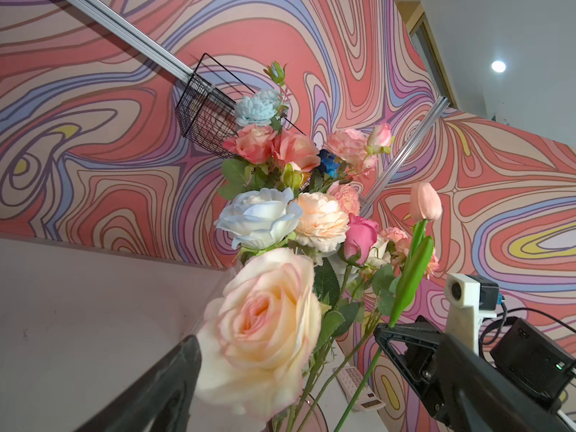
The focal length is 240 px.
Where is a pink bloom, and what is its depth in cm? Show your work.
Position in the image: (343, 192)
Edges: (333, 182), (359, 211)
Size in pixels = √((359 - 333)² + (211 - 182)²) = 39 px
Physical size ≈ 5.6 cm
Distance = focal length · physical size / size in pixels = 240 · 5.6 / 39 = 34.5 cm
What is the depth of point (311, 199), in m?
0.264
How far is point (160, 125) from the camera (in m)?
0.557
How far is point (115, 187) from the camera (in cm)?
57.1
